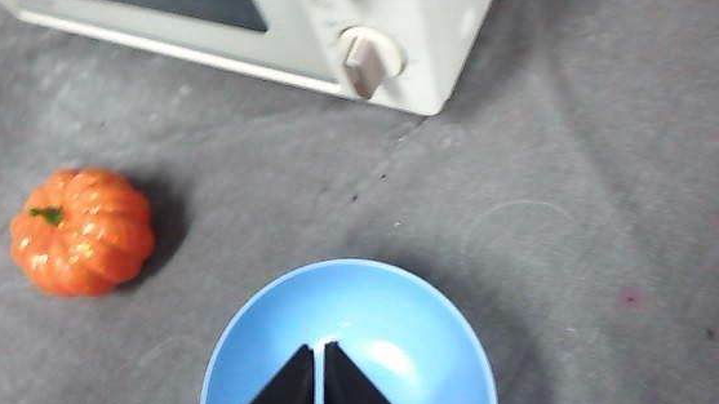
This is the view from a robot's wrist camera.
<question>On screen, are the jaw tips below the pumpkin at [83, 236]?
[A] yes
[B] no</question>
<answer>A</answer>
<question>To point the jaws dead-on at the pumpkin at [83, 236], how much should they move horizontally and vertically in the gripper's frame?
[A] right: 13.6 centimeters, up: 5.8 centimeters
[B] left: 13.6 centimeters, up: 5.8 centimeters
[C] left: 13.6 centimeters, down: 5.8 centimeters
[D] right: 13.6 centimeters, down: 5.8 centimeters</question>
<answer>C</answer>
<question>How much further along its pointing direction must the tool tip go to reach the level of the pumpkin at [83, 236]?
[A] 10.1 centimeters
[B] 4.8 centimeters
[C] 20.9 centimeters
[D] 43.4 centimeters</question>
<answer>C</answer>
